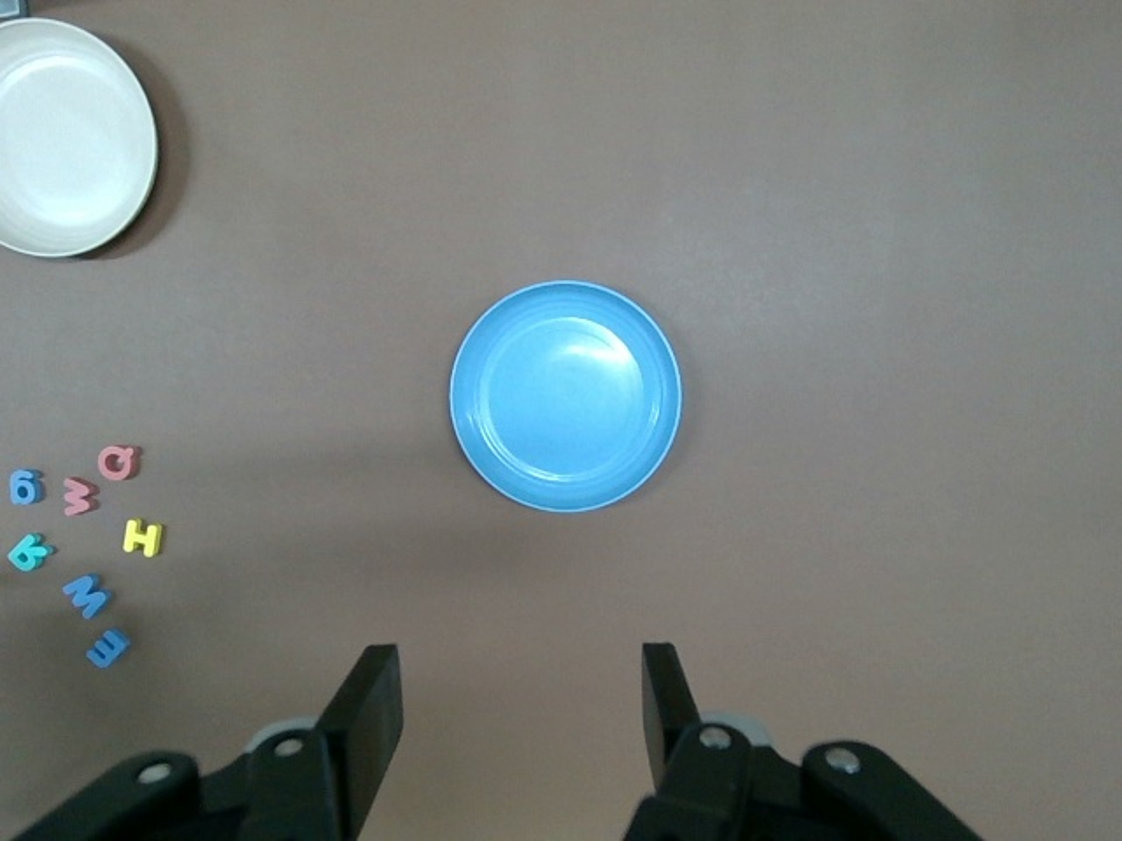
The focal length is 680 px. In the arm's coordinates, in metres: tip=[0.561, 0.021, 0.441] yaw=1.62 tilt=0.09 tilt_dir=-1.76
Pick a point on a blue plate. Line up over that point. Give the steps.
Blue plate: at (567, 381)
Going straight down, the gripper lands at: (590, 443)
Error right in the picture ~ -0.019 m
Error up in the picture ~ 0.055 m
Picture right, in the arm's axes = (cos(yaw), sin(yaw)) = (cos(1.62), sin(1.62)) = (-0.049, 0.999)
Picture up, in the arm's axes = (-sin(yaw), cos(yaw)) = (-0.999, -0.049)
Move = error right * picture right + error up * picture up = -0.019 * (-0.049, 0.999) + 0.055 * (-0.999, -0.049) = (-0.054, -0.022) m
Goal = tip + move = (0.561, 0.021) + (-0.054, -0.022) = (0.507, -0.001) m
Distance to move = sqrt((-0.054)**2 + (-0.022)**2) = 0.058 m
Lined up before moving (within 0.02 m)? 0.058 >= 0.02, so no
